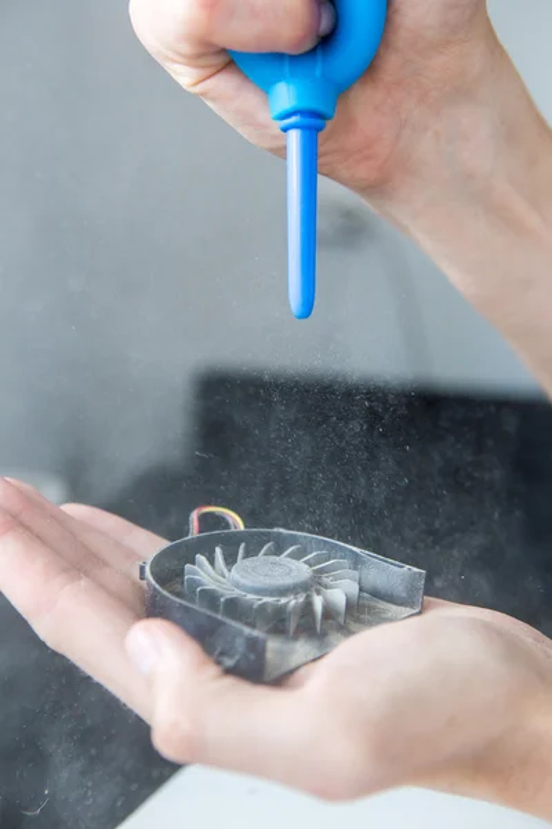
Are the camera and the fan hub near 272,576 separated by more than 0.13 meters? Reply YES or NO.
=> YES
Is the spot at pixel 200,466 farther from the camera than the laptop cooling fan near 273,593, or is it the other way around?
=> spot at pixel 200,466
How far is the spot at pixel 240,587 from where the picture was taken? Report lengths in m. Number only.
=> 0.314
